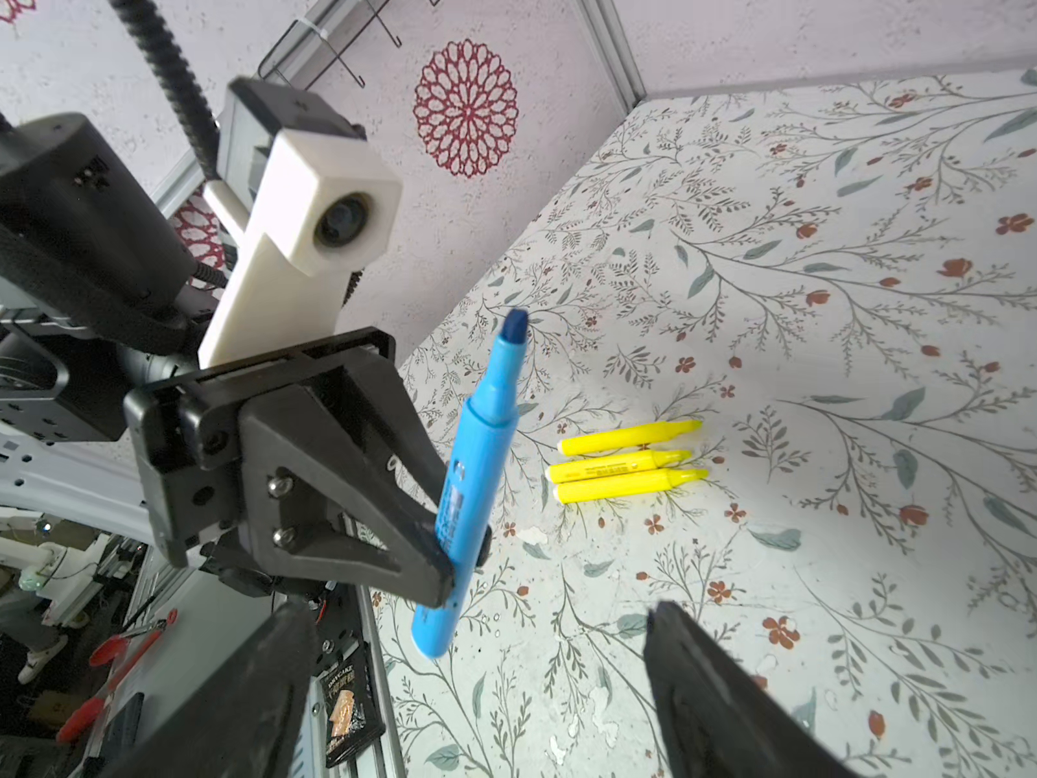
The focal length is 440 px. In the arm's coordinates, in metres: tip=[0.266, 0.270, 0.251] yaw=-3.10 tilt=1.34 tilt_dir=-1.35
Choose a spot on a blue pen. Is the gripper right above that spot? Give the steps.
Blue pen: at (487, 419)
Going straight down, the gripper lands at: (757, 773)
Offset right in the picture ≈ 0.015 m (measured parallel to the ground, though from here the point appears left of the landing spot)
Offset up in the picture ≈ 0.035 m
Picture right, in the arm's axes = (cos(yaw), sin(yaw)) = (cos(-3.10), sin(-3.10)) = (-0.999, -0.042)
Picture up, in the arm's axes = (-sin(yaw), cos(yaw)) = (0.042, -0.999)
Move = offset right * picture right + offset up * picture up = 0.015 * (-0.999, -0.042) + 0.035 * (0.042, -0.999) = (-0.014, -0.036) m
Goal = tip + move = (0.266, 0.270) + (-0.014, -0.036) = (0.252, 0.234) m
Length of the move = sqrt((-0.014)^2 + (-0.036)^2) = 0.039 m
Lined up (within 0.02 m)? 0.039 >= 0.02, so no
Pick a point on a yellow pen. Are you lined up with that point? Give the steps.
Yellow pen: at (651, 482)
Going straight down, the gripper lands at: (757, 773)
Offset right in the picture ≈ -0.003 m
Offset up in the picture ≈ 0.160 m
Picture right, in the arm's axes = (cos(yaw), sin(yaw)) = (cos(-3.10), sin(-3.10)) = (-0.999, -0.042)
Picture up, in the arm's axes = (-sin(yaw), cos(yaw)) = (0.042, -0.999)
Move = offset right * picture right + offset up * picture up = -0.003 * (-0.999, -0.042) + 0.160 * (0.042, -0.999) = (0.010, -0.160) m
Goal = tip + move = (0.266, 0.270) + (0.010, -0.160) = (0.276, 0.110) m
Length of the move = sqrt(0.010^2 + (-0.160)^2) = 0.160 m
Lined up (within 0.02 m)? 0.160 >= 0.02, so no
